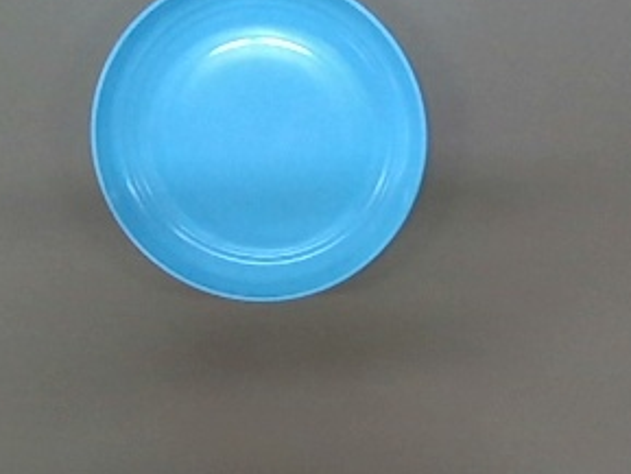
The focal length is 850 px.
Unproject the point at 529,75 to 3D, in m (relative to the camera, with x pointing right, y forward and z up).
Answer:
(0.133, 0.520, 0.100)

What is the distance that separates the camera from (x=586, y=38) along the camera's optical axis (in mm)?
514

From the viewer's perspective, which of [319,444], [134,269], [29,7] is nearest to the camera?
[29,7]

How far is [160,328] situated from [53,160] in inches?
4.98

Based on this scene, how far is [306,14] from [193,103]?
0.087 metres

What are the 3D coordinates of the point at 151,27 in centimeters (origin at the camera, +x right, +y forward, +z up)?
(-9.4, 49.4, 12.0)

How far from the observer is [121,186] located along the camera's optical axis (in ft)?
1.698

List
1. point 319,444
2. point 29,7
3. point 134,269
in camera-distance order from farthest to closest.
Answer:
point 319,444
point 134,269
point 29,7

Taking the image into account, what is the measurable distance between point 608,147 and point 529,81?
2.66 inches

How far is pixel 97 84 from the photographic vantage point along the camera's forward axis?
51.9 centimetres

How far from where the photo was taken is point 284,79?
51.5 centimetres

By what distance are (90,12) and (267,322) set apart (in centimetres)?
22.0

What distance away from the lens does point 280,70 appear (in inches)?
20.19

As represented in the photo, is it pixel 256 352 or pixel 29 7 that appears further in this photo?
pixel 256 352

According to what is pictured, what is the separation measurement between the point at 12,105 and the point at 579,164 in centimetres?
35.4

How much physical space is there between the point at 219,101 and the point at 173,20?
0.054 m

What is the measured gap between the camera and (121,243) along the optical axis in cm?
54.5

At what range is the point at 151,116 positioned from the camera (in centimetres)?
51.7

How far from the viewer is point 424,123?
1.642ft

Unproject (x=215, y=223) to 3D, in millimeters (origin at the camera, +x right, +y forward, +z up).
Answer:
(-63, 537, 8)

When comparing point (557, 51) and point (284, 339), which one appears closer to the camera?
point (557, 51)

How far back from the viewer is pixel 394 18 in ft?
1.674

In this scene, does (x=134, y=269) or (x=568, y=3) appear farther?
(x=134, y=269)
